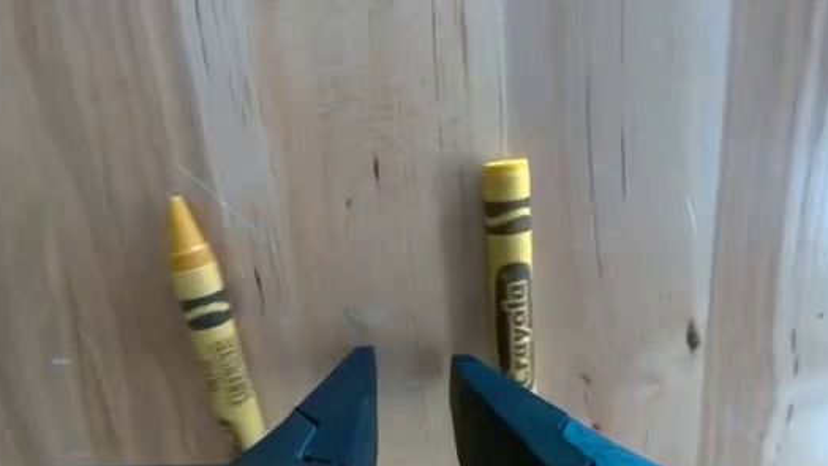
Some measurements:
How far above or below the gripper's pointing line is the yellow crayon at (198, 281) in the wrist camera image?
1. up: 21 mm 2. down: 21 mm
1. up: 21 mm

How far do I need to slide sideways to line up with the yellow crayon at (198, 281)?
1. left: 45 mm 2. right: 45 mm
1. left: 45 mm

